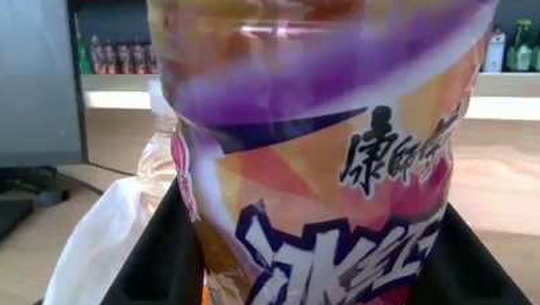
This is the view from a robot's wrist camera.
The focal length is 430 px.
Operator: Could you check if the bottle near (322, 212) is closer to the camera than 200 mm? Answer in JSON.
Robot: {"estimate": true}
